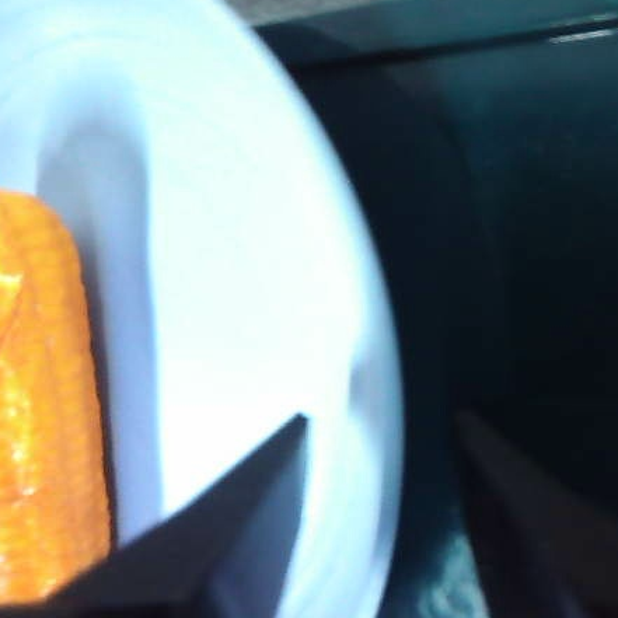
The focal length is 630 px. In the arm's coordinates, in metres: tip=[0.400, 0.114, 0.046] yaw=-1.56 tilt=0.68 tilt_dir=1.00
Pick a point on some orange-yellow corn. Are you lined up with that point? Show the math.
Orange-yellow corn: at (6, 394)
Going straight down, the gripper lands at: (386, 431)
Gap right in the image ≈ -0.084 m
Gap up in the image ≈ 0.002 m
Image right, in the arm's axes = (cos(yaw), sin(yaw)) = (cos(-1.56), sin(-1.56)) = (0.011, -1.000)
Image up, in the arm's axes = (-sin(yaw), cos(yaw)) = (1.000, 0.011)
Move = gap right × image right + gap up × image up = -0.084 × (0.011, -1.000) + 0.002 × (1.000, 0.011) = (0.001, 0.084) m
Goal = tip + move = (0.400, 0.114) + (0.001, 0.084) = (0.401, 0.198) m
Length of the move = √(0.001² + 0.084²) = 0.084 m
Lined up (within 0.02 m)? 0.084 ≥ 0.02, so no
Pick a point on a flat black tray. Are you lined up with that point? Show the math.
Flat black tray: at (594, 226)
Going straight down, the gripper lands at: (386, 431)
Gap right in the image ≈ 0.035 m
Gap up in the image ≈ 0.040 m
Image right, in the arm's axes = (cos(yaw), sin(yaw)) = (cos(-1.56), sin(-1.56)) = (0.011, -1.000)
Image up, in the arm's axes = (-sin(yaw), cos(yaw)) = (1.000, 0.011)
Move = gap right × image right + gap up × image up = 0.035 × (0.011, -1.000) + 0.040 × (1.000, 0.011) = (0.040, -0.035) m
Goal = tip + move = (0.400, 0.114) + (0.040, -0.035) = (0.440, 0.079) m
Length of the move = √(0.040² + (-0.035)²) = 0.053 m
Lined up (within 0.02 m)? 0.053 ≥ 0.02, so no
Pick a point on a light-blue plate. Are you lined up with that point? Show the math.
Light-blue plate: at (230, 226)
Going straight down, the gripper lands at: (386, 431)
Gap right in the image ≈ -0.047 m
Gap up in the image ≈ 0.042 m
Image right, in the arm's axes = (cos(yaw), sin(yaw)) = (cos(-1.56), sin(-1.56)) = (0.011, -1.000)
Image up, in the arm's axes = (-sin(yaw), cos(yaw)) = (1.000, 0.011)
Move = gap right × image right + gap up × image up = -0.047 × (0.011, -1.000) + 0.042 × (1.000, 0.011) = (0.041, 0.047) m
Goal = tip + move = (0.400, 0.114) + (0.041, 0.047) = (0.441, 0.161) m
Length of the move = √(0.041² + 0.047²) = 0.062 m
Lined up (within 0.02 m)? 0.062 ≥ 0.02, so no
